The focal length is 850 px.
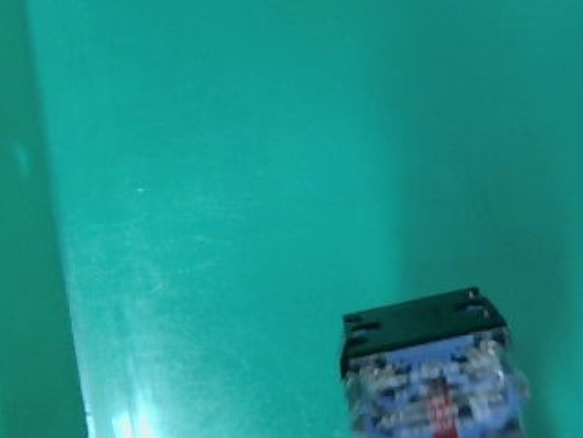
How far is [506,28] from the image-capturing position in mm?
219

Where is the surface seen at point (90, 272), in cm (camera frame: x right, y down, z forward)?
(-5.3, 1.4, 23.5)

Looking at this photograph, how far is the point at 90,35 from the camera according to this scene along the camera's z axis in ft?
0.773

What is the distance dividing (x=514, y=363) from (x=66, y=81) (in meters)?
0.141

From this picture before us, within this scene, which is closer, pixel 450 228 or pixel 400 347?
pixel 400 347

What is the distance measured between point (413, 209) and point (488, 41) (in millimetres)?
49

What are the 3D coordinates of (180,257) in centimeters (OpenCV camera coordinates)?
(-2.9, 1.0, 23.1)

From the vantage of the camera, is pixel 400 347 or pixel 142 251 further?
pixel 142 251

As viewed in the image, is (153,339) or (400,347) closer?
(400,347)

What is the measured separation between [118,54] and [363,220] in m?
0.080

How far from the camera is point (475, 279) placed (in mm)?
220

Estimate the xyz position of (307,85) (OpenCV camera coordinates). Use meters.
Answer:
(0.004, -0.036, 0.227)

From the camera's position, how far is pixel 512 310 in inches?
8.60

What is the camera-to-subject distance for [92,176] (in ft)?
0.771

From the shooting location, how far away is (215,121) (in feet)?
0.756

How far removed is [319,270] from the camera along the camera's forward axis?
0.226 metres

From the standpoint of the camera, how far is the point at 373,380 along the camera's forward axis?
16.7cm

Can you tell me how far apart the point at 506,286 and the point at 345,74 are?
0.070 meters

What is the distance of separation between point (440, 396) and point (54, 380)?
0.367ft

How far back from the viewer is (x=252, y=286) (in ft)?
0.750

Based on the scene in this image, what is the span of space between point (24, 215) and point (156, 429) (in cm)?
6.6
